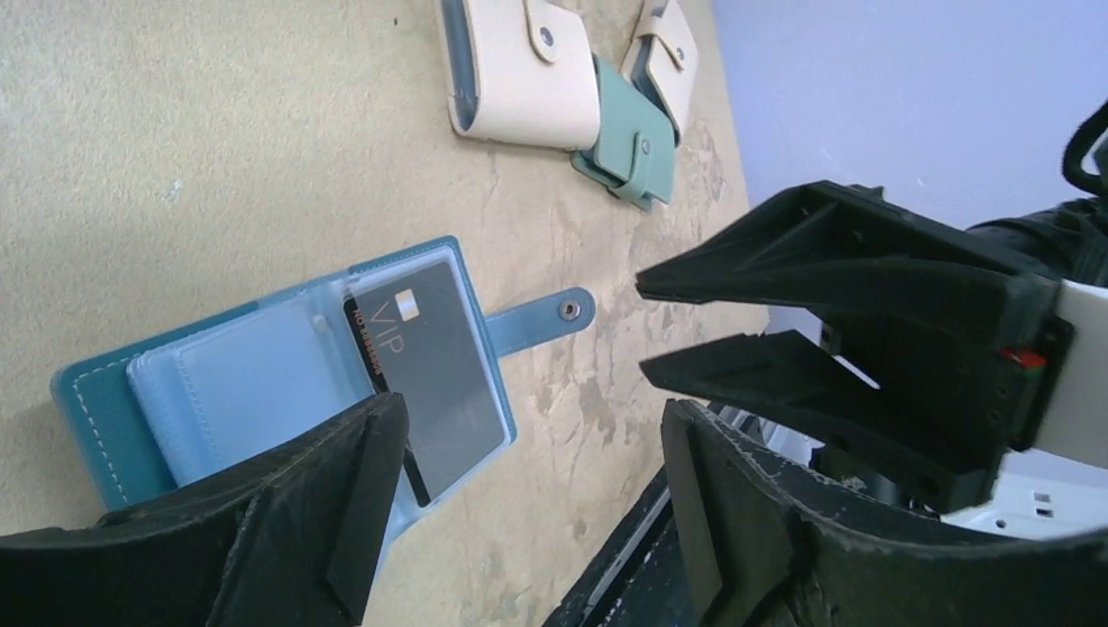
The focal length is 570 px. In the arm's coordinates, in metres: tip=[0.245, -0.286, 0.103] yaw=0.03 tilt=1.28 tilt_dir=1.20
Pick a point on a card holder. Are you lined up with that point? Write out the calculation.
Card holder: at (520, 84)
Where the gripper would land, going straight down: (330, 420)
Gap right in the image ~ 0.063 m
Gap up in the image ~ 0.162 m
Image right, in the arm's axes = (cos(yaw), sin(yaw)) = (cos(0.03), sin(0.03)) = (1.000, 0.030)
Image up, in the arm's axes = (-sin(yaw), cos(yaw)) = (-0.030, 1.000)
Move = gap right * image right + gap up * image up = 0.063 * (1.000, 0.030) + 0.162 * (-0.030, 1.000) = (0.058, 0.164) m
Goal = tip + move = (0.245, -0.286) + (0.058, 0.164) = (0.303, -0.122) m
Distance to move = sqrt(0.058**2 + 0.164**2) = 0.174 m
Lined up (within 0.02 m)? 0.174 >= 0.02, so no
